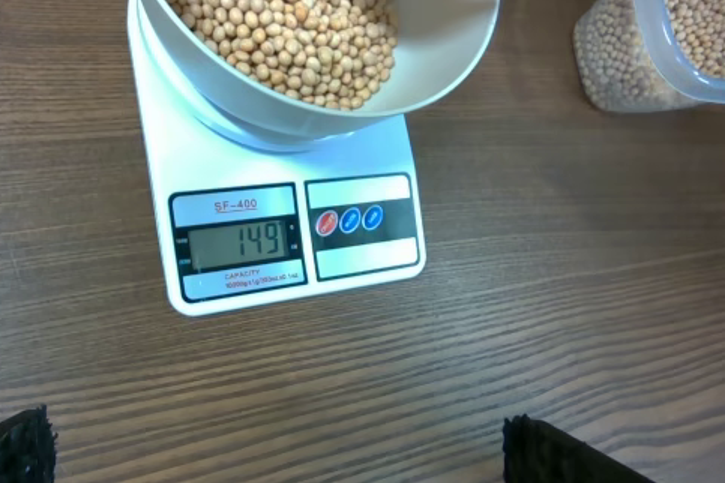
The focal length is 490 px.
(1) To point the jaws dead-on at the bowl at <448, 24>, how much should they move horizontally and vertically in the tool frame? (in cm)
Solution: 7.8 to the right; 7.5 up
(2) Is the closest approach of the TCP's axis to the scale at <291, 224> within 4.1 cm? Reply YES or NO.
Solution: YES.
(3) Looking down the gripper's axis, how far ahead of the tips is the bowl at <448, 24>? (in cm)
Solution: 19.8
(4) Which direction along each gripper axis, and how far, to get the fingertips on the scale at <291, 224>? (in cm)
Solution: 0.1 to the right; 2.2 down; 17.6 forward
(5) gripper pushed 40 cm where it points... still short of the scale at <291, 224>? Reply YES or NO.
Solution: NO.
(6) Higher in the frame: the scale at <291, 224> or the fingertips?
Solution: The scale at <291, 224>.
